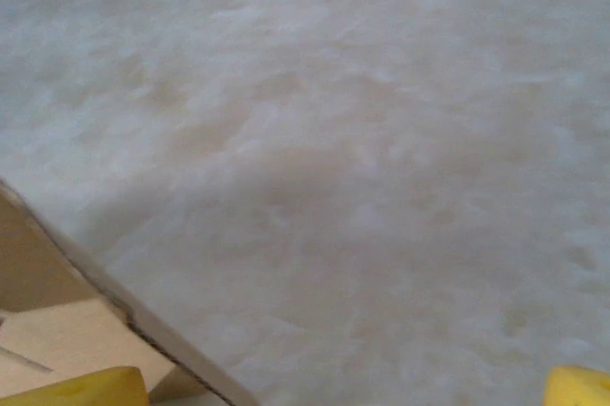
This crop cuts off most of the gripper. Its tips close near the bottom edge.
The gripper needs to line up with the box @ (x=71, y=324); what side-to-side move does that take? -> 8.4 centimeters to the left.
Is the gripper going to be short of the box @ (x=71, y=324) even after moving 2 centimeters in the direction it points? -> Yes.
